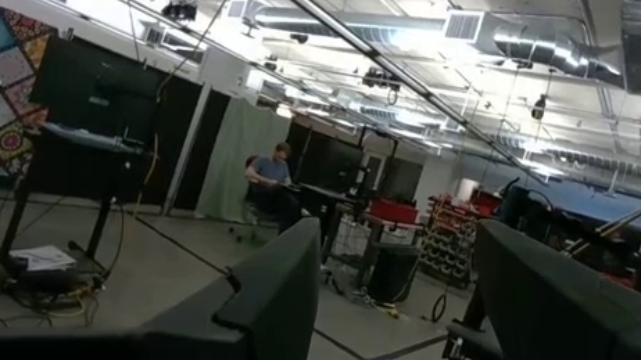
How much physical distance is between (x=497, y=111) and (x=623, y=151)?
1498mm

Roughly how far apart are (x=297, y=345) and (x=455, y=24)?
4.119 m

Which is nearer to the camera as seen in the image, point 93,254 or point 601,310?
point 601,310

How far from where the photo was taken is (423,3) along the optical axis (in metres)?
4.019

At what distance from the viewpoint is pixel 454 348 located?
119.4 centimetres

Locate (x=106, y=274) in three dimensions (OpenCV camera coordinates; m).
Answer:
(-1.481, 0.657, 3.281)

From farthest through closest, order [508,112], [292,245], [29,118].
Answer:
1. [508,112]
2. [29,118]
3. [292,245]

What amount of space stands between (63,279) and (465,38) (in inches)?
137.77

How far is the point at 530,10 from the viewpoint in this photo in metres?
3.502

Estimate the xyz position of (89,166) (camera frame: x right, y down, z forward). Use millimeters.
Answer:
(-1530, -92, 3118)

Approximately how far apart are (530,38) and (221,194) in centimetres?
403.3

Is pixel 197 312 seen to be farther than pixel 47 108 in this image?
No

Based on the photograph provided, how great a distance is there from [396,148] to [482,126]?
1135mm

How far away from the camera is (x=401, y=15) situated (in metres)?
4.307

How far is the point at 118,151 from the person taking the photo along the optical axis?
314.2cm

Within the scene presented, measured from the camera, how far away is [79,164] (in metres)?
3.094

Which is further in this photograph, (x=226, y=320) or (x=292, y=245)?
(x=292, y=245)

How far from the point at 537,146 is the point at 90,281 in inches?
188.86

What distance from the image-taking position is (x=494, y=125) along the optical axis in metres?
5.473

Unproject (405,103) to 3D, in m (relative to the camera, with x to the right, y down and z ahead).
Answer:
(1.111, -0.999, 5.721)

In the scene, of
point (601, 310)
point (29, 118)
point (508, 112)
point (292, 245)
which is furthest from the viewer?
point (508, 112)

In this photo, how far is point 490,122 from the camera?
548.4cm

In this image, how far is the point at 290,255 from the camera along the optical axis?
0.277ft
